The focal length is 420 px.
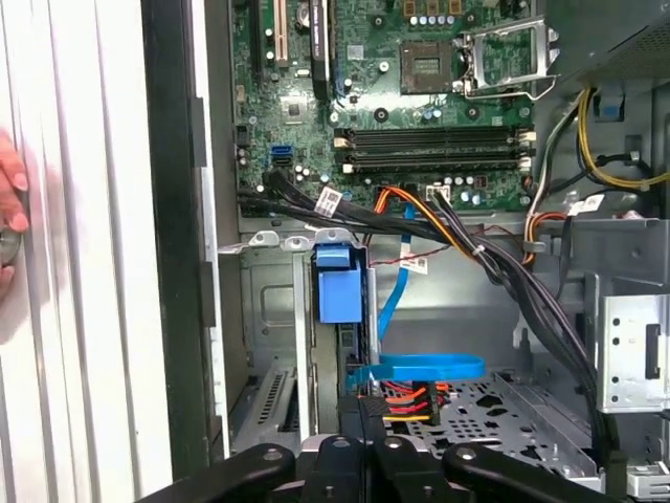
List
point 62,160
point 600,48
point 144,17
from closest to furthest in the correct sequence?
point 144,17 → point 600,48 → point 62,160

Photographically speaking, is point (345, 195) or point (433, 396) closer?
point (433, 396)

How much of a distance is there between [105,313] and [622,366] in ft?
1.27

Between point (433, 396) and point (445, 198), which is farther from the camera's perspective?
point (445, 198)

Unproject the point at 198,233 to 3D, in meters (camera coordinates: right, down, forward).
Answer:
(-0.062, -0.011, 0.193)

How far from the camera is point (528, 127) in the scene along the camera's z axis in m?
0.33

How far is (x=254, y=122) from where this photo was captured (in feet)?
1.11

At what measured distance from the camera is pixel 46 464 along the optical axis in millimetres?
382

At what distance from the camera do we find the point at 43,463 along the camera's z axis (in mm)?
382

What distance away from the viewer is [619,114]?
349 millimetres

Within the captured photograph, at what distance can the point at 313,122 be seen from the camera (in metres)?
0.34

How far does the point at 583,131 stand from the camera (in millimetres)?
316

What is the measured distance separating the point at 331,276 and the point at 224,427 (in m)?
0.09

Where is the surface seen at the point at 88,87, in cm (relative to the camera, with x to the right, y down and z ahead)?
(-21.3, -14.7, 35.8)

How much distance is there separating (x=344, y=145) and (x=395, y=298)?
125 millimetres

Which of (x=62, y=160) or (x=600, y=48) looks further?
(x=62, y=160)

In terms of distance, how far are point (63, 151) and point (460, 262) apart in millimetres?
363

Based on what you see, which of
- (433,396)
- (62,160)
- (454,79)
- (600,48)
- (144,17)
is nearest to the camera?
(144,17)

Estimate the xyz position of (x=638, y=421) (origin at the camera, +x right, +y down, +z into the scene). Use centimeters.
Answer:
(17.1, 9.3, 23.0)

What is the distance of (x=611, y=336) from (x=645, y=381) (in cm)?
3.0

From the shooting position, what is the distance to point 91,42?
1.164 feet

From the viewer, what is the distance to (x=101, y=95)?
1.176ft

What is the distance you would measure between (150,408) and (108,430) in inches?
1.78
